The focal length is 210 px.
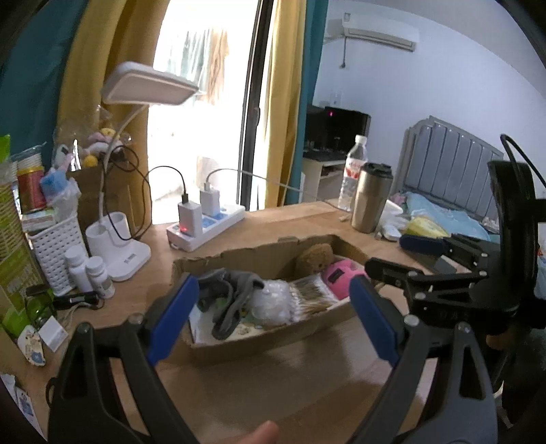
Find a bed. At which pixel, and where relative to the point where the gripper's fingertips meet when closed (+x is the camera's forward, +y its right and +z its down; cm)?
(440, 208), offset (140.6, 163.1, -15.9)

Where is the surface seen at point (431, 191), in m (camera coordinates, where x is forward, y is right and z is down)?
(1.743, 1.713, -0.317)

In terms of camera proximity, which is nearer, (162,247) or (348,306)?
(348,306)

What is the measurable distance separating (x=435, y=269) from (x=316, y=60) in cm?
171.2

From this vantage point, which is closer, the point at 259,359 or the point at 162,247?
the point at 259,359

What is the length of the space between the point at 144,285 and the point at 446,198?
2.538m

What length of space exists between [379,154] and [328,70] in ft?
3.492

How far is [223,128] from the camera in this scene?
1.567 meters

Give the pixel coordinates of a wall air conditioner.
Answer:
(378, 34)

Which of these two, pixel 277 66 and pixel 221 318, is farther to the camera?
pixel 277 66

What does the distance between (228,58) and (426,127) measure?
77.47 inches

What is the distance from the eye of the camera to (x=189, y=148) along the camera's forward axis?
1.592 meters

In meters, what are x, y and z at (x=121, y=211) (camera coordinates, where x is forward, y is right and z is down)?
(0.332, -0.292, -0.019)

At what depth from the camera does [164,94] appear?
196 mm

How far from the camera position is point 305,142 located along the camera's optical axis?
1.656 meters

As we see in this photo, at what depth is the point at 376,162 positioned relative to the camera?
1947mm

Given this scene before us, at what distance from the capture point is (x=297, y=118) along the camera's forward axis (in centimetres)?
106.1

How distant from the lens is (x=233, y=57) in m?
1.284

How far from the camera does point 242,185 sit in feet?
4.490

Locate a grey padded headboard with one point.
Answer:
(450,163)
